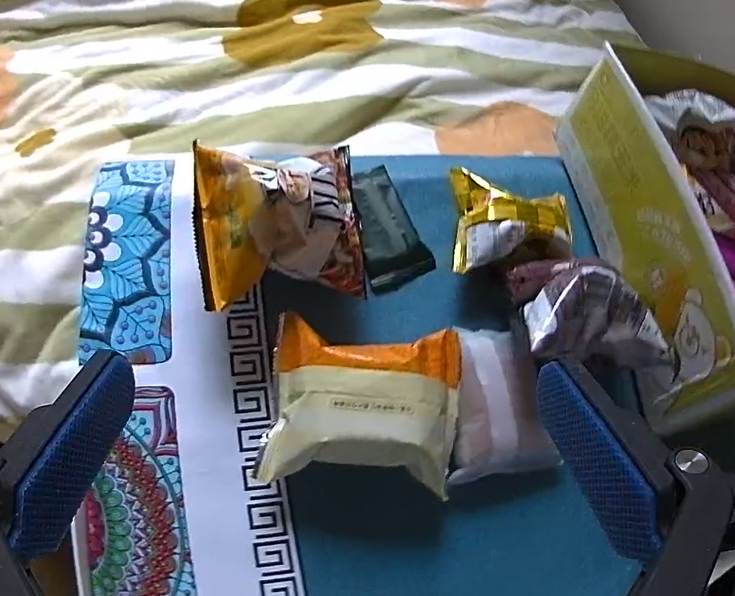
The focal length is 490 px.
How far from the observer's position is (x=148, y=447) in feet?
0.89

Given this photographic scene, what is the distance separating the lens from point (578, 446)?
95 mm

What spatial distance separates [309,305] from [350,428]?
0.353ft

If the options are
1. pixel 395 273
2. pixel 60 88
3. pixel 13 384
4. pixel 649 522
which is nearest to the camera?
pixel 649 522

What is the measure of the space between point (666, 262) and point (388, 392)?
8.46 inches

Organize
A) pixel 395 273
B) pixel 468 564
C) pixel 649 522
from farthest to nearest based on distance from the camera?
pixel 395 273
pixel 468 564
pixel 649 522

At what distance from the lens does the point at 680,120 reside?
343mm

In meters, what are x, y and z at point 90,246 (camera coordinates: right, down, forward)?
(-0.195, -0.031, 0.309)

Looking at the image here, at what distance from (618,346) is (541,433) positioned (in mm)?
75

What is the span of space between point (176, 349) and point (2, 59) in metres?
0.67

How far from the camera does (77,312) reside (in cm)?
47.5

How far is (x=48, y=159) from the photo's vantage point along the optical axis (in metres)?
0.52

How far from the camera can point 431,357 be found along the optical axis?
0.930ft

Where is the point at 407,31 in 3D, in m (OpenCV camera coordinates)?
(0.072, -0.437, 0.729)

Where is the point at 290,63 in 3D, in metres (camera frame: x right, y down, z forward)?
(-0.109, -0.333, 0.641)

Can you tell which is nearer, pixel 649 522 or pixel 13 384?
pixel 649 522

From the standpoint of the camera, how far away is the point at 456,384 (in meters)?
0.29

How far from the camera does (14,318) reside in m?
0.45

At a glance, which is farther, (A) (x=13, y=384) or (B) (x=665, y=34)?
(B) (x=665, y=34)

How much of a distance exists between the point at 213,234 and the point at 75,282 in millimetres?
302

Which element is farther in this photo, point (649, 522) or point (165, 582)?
point (165, 582)

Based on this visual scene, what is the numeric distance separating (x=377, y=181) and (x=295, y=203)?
11.8 cm

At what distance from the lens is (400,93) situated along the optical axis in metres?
0.64
